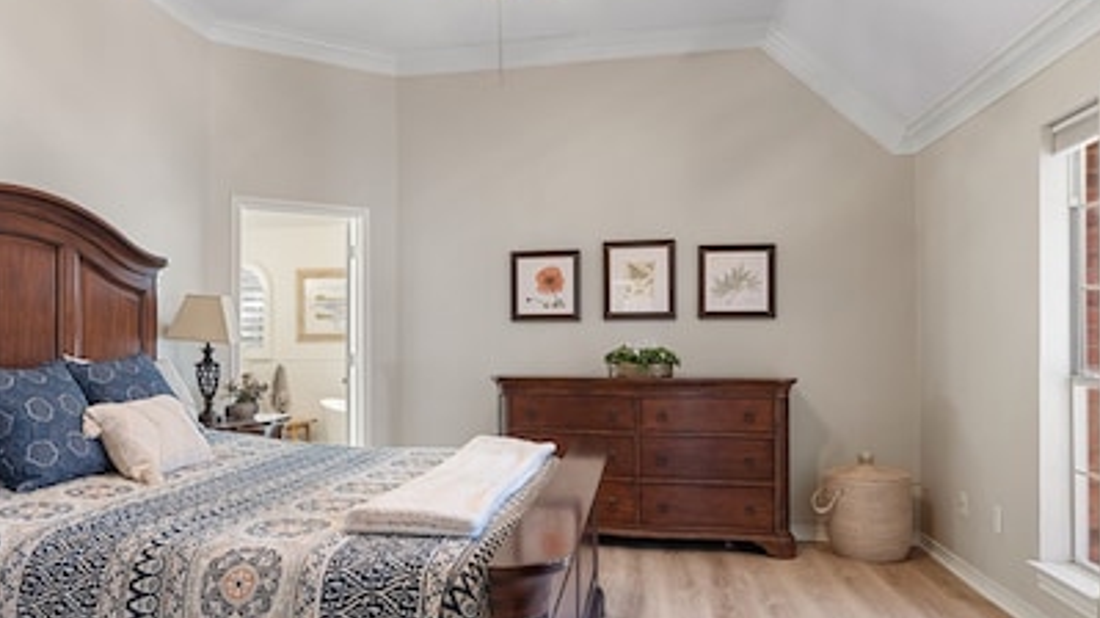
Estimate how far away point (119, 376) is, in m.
3.118
